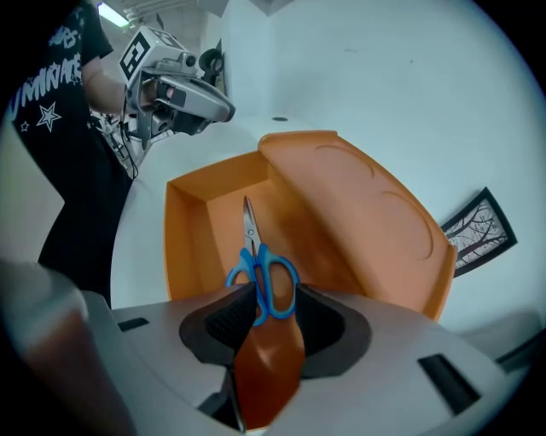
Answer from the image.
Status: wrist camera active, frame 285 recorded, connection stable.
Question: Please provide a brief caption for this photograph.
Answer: Gripper at an open orange box

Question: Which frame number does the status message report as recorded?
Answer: 285

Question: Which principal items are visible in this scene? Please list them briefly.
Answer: Scissors, orange box, grippers, person, tree picture

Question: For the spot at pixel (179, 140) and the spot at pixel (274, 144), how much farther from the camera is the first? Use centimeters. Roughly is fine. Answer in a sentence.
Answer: The depth of the spot at pixel (179, 140) exceeds that of the spot at pixel (274, 144) by 19 centimeters.

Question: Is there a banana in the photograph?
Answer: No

